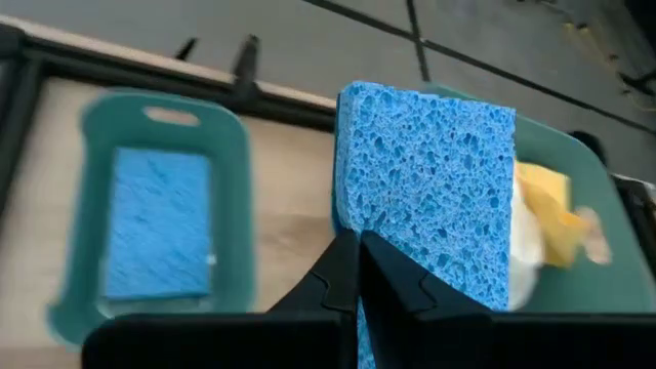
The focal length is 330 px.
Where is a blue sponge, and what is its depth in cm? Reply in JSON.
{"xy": [158, 267], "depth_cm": 21.2}
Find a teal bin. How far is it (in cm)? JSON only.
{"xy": [126, 123], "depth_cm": 22.5}
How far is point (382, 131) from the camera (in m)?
0.11
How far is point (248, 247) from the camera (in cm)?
22.2
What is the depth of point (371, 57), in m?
1.81
